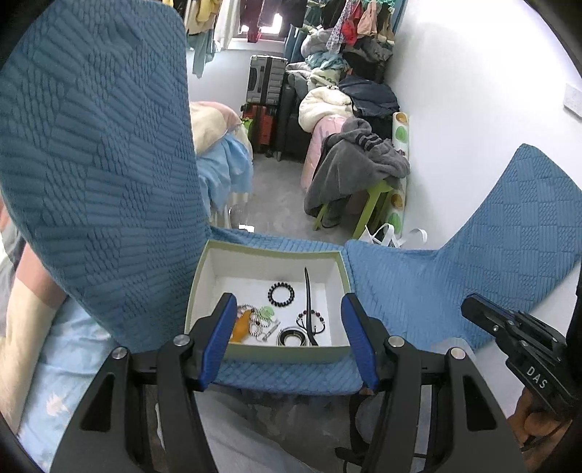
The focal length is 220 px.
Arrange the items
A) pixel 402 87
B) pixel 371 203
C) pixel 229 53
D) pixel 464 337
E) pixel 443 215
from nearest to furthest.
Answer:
pixel 464 337
pixel 443 215
pixel 371 203
pixel 402 87
pixel 229 53

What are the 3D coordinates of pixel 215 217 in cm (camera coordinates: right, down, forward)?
(-22.5, -6.8, 66.6)

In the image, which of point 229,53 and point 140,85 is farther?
point 229,53

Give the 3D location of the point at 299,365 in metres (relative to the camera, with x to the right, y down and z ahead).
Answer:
(0.020, 0.217, 0.344)

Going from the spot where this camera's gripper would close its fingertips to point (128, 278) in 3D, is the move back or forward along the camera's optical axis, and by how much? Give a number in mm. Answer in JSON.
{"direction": "forward", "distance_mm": 89}

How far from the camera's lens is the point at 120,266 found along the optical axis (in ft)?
0.671

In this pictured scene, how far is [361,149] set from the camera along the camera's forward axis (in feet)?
2.841

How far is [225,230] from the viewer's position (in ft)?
1.777

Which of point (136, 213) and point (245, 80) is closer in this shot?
point (136, 213)

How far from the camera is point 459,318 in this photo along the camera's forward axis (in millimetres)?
465

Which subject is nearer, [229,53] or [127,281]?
[127,281]

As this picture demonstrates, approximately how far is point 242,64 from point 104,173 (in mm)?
2213

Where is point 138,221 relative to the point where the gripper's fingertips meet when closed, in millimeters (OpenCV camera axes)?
(-193, -59, 112)

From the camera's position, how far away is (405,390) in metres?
0.050

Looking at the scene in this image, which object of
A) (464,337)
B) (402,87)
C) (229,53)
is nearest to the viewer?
(464,337)

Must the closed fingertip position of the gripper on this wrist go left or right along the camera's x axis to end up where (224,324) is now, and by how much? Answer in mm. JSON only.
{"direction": "left", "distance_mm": 29}

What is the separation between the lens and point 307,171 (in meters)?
1.366

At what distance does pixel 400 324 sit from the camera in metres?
0.433

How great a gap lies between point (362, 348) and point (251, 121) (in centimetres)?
160.3

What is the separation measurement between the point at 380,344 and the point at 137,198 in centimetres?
29.4

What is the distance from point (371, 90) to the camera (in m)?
1.053

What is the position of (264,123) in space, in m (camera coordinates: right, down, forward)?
(-0.185, -0.913, 1.584)

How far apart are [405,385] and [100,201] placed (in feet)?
0.875

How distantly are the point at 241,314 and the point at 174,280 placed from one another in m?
0.138

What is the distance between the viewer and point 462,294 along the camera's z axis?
0.492 metres

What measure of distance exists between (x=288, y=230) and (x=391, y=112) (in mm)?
924

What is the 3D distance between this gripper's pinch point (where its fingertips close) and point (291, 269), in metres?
0.294
